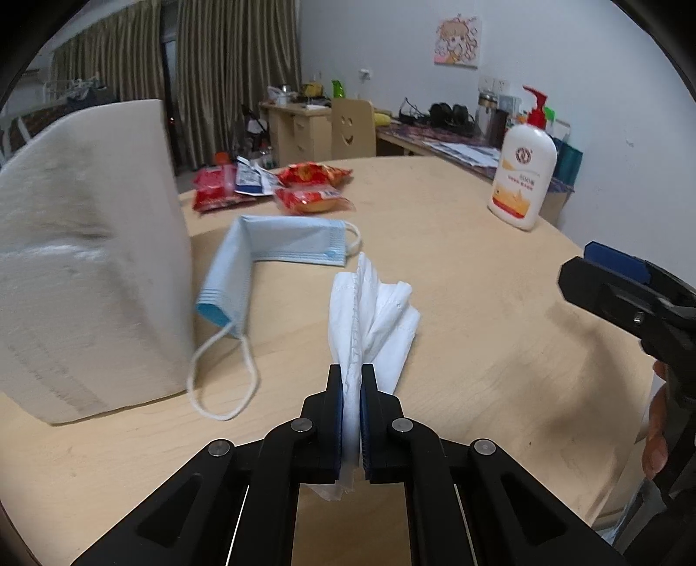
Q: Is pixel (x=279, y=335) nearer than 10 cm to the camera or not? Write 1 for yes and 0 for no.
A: 0
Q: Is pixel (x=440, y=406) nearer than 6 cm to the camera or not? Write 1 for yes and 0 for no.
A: 0
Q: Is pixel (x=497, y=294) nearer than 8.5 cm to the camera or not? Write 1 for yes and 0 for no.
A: 0
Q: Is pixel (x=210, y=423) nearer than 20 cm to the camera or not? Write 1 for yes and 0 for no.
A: 1
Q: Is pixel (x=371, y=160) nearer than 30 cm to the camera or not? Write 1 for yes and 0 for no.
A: 0
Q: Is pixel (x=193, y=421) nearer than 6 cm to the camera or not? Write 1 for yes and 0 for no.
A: 0
